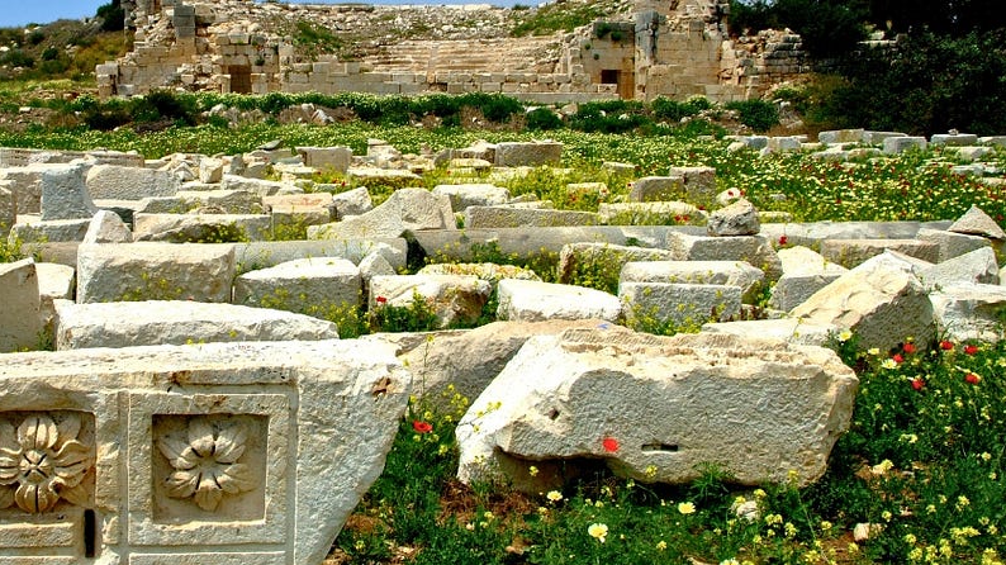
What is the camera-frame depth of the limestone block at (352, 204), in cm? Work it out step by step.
Edges: (333, 209), (371, 196)
Actual span parallel to the image plane ≈ 36.9 cm
Span in the image = √((371 − 333)² + (209 − 196)²) = 40 px
Focal length ≈ 1150 px
Depth = focal length × actual span / span in the image = 1150 × 36.9 / 40 = 1060.9 cm
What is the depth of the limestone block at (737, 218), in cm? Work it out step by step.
Edges: (707, 221), (760, 221)
Actual span parallel to the image plane ≈ 39.2 cm
Span in the image = 760 − 707 = 53 px
Depth = focal length × actual span / span in the image = 1150 × 39.2 / 53 = 850.6 cm
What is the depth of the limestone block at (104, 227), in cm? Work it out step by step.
Edges: (82, 239), (133, 239)
Actual span parallel to the image plane ≈ 36.2 cm
Span in the image = 133 − 82 = 51 px
Depth = focal length × actual span / span in the image = 1150 × 36.2 / 51 = 816.3 cm
